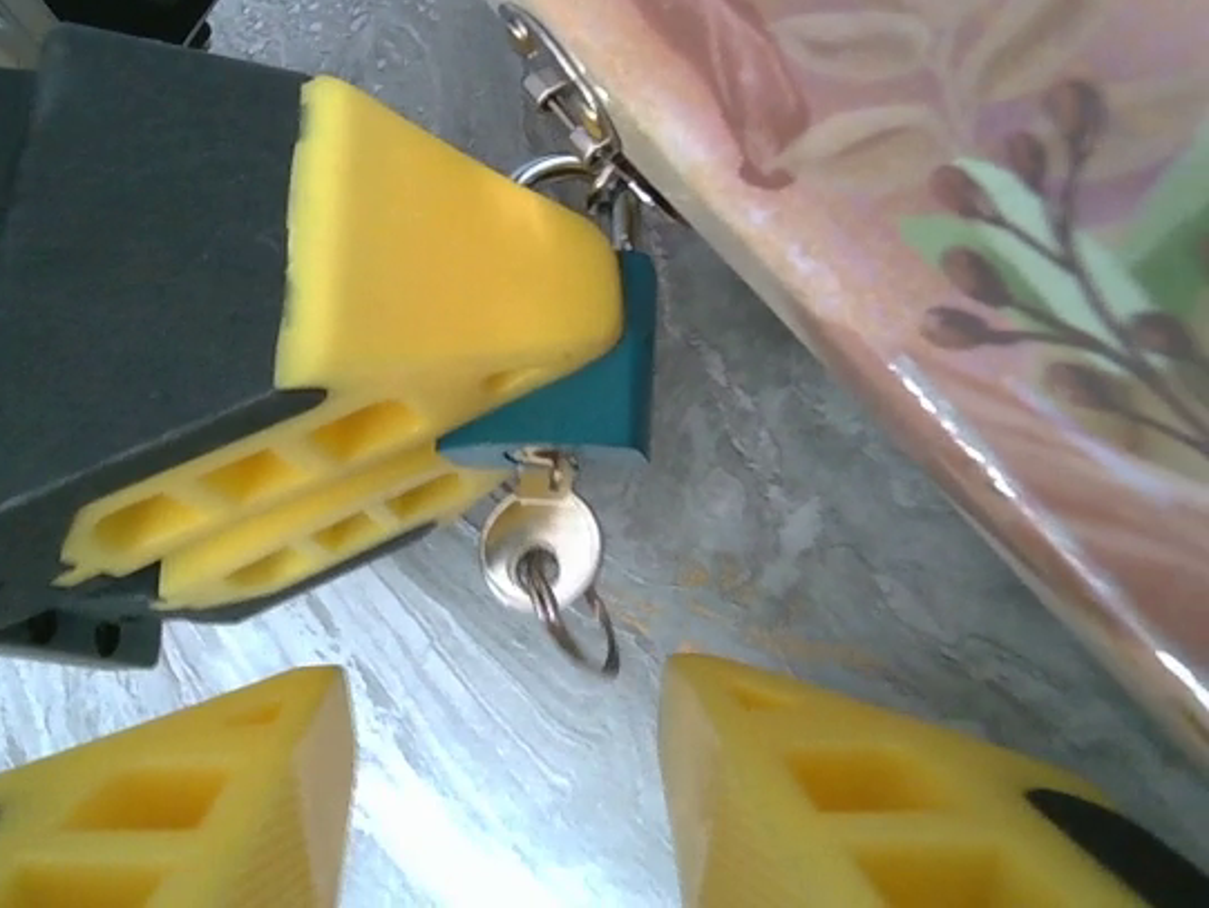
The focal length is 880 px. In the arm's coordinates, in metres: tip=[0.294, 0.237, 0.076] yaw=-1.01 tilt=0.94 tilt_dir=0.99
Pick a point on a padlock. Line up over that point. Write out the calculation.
Padlock: at (566, 412)
Where the gripper would land: (689, 705)
Gap right in the image ~ 0.011 m (as if seen from straight overhead; perspective puts the point's pixel left of the landing spot)
Gap up in the image ~ 0.030 m
Image right, in the arm's axes = (cos(yaw), sin(yaw)) = (cos(-1.01), sin(-1.01)) = (0.532, -0.847)
Image up, in the arm's axes = (-sin(yaw), cos(yaw)) = (0.847, 0.532)
Move = gap right * image right + gap up * image up = 0.011 * (0.532, -0.847) + 0.030 * (0.847, 0.532) = (0.031, 0.007) m
New position = tip + move = (0.294, 0.237) + (0.031, 0.007) = (0.325, 0.244) m
Length of the move = sqrt(0.031**2 + 0.007**2) = 0.032 m
Lined up before the move (within 0.02 m)? 0.032 >= 0.02, so no
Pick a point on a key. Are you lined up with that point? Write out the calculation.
Key: at (539, 546)
Where the gripper would land: (689, 705)
Gap right in the image ~ 0.003 m
Gap up in the image ~ 0.017 m
Image right, in the arm's axes = (cos(yaw), sin(yaw)) = (cos(-1.01), sin(-1.01)) = (0.532, -0.847)
Image up, in the arm's axes = (-sin(yaw), cos(yaw)) = (0.847, 0.532)
Move = gap right * image right + gap up * image up = 0.003 * (0.532, -0.847) + 0.017 * (0.847, 0.532) = (0.016, 0.007) m
New position = tip + move = (0.294, 0.237) + (0.016, 0.007) = (0.310, 0.244) m
Length of the move = sqrt(0.016**2 + 0.007**2) = 0.017 m
Lined up (within 0.02 m)? 0.017 < 0.02, so yes
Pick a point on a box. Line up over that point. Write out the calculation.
Box: at (897, 126)
Where the gripper would land: (689, 705)
Gap right in the image ~ 0.049 m
Gap up in the image ~ 0.048 m
Image right, in the arm's axes = (cos(yaw), sin(yaw)) = (cos(-1.01), sin(-1.01)) = (0.532, -0.847)
Image up, in the arm's axes = (-sin(yaw), cos(yaw)) = (0.847, 0.532)
Move = gap right * image right + gap up * image up = 0.049 * (0.532, -0.847) + 0.048 * (0.847, 0.532) = (0.067, -0.016) m
New position = tip + move = (0.294, 0.237) + (0.067, -0.016) = (0.361, 0.221) m
Length of the move = sqrt(0.067**2 + (-0.016)**2) = 0.069 m
Lined up before the move (within 0.02 m)? 0.069 >= 0.02, so no
